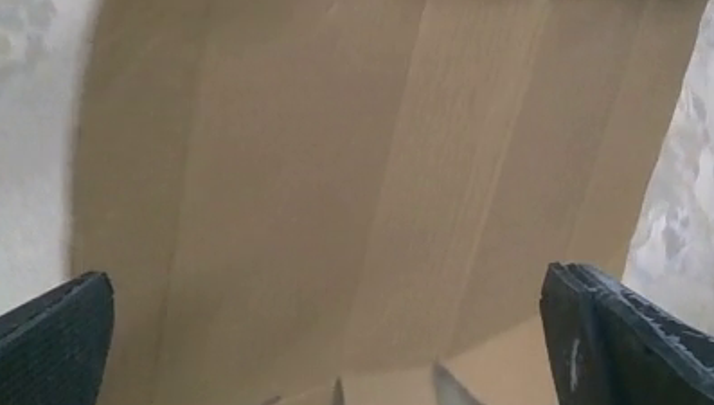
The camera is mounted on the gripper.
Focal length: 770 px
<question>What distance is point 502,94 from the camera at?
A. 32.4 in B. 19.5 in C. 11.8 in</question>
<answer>C</answer>
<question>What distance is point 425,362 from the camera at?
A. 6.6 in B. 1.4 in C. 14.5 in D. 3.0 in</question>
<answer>C</answer>
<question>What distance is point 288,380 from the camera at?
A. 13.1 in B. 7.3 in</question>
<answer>A</answer>
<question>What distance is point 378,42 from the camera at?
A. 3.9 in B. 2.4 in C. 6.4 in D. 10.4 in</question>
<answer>D</answer>
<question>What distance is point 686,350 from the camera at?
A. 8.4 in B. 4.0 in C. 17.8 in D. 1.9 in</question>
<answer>B</answer>
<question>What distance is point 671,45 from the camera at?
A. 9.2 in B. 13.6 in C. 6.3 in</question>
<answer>B</answer>
